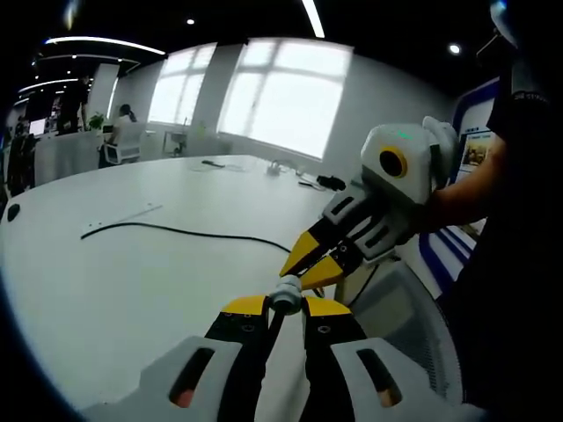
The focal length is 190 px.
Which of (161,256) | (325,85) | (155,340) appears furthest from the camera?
(325,85)

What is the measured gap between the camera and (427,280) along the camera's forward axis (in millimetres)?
1379

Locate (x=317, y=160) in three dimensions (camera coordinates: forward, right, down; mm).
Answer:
(2323, 421, -682)

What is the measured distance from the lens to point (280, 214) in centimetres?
74.2

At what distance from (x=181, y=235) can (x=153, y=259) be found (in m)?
0.120

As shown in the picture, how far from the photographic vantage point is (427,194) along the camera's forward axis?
118 millimetres

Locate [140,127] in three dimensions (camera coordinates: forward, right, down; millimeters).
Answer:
(2013, -2242, -1339)

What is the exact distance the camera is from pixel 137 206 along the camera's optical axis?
467 mm

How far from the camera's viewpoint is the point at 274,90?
7.337ft

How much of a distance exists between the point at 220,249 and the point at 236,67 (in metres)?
3.174

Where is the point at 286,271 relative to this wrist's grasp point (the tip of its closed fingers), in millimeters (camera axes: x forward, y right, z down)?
(44, -2, -7)

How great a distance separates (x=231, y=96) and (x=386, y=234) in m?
3.145

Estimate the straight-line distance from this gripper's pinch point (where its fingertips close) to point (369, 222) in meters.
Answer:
0.104

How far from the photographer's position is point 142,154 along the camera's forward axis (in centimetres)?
249.0

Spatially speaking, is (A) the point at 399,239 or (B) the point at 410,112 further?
(B) the point at 410,112

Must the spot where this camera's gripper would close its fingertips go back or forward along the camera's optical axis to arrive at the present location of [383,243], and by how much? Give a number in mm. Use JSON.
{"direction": "forward", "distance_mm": 25}

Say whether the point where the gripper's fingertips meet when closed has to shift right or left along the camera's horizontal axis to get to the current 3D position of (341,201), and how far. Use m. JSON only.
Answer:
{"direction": "right", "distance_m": 0.053}

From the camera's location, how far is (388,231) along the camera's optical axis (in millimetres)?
145

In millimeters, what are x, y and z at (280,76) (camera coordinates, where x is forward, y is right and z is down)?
(2144, -63, -1964)

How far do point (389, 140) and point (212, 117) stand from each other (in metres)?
3.252

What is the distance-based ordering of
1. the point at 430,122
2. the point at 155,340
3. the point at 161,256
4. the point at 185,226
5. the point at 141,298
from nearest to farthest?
1. the point at 430,122
2. the point at 155,340
3. the point at 141,298
4. the point at 161,256
5. the point at 185,226

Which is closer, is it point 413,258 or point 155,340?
point 155,340

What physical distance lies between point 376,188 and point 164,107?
14.887 ft

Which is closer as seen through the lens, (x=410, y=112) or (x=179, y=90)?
(x=410, y=112)

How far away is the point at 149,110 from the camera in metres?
3.140

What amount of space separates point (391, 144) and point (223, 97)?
321.4 cm

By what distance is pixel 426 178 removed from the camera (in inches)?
4.40
